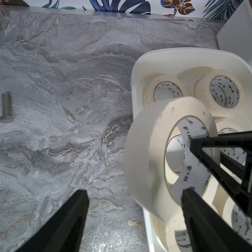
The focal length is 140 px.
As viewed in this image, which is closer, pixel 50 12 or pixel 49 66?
pixel 49 66

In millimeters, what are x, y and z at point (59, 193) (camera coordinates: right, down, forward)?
(-139, 132, 317)

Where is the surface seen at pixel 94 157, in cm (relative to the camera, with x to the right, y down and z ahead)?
(-7.2, 6.9, 33.8)

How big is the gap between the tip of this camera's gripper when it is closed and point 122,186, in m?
0.249

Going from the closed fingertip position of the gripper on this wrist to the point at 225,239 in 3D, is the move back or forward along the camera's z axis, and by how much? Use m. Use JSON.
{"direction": "back", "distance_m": 0.041}

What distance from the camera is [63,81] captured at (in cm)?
36.8

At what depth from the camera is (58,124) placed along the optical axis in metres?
0.345

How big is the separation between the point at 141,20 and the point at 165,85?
231 millimetres

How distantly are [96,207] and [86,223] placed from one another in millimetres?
32

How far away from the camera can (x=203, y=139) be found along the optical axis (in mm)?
157

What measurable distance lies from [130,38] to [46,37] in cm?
23.4

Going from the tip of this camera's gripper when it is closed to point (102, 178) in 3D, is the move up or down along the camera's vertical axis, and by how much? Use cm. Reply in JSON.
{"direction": "down", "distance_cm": 6.4}

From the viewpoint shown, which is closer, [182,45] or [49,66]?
[49,66]

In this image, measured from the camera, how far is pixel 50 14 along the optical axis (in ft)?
1.334

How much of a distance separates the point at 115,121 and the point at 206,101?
0.748ft

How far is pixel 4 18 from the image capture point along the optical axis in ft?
1.272

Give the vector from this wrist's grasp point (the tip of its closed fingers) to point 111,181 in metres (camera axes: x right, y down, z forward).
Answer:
(-0.037, 0.072, 0.234)

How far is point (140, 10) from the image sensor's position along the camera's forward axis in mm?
453

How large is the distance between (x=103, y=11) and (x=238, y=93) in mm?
459

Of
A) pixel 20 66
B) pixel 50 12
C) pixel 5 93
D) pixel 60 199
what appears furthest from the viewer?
pixel 50 12

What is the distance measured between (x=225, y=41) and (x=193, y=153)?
1.448ft

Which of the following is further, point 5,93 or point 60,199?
point 5,93

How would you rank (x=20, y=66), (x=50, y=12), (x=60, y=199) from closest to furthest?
1. (x=60, y=199)
2. (x=20, y=66)
3. (x=50, y=12)

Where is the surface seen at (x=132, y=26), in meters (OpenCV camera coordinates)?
(0.022, -0.292, 0.429)

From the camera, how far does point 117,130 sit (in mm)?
356

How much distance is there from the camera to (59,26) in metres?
0.401

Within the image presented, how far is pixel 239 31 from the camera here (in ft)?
1.179
